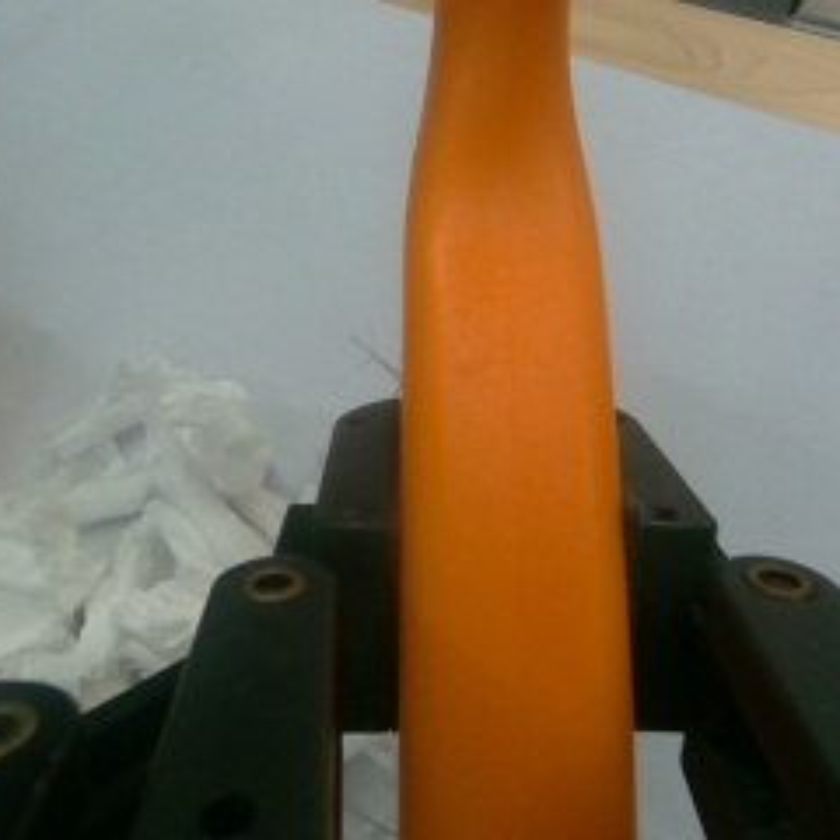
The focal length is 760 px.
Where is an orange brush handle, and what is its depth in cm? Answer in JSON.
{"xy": [519, 726], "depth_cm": 7.1}
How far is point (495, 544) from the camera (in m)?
0.077
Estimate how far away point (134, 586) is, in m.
0.183
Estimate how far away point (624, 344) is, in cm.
24.1
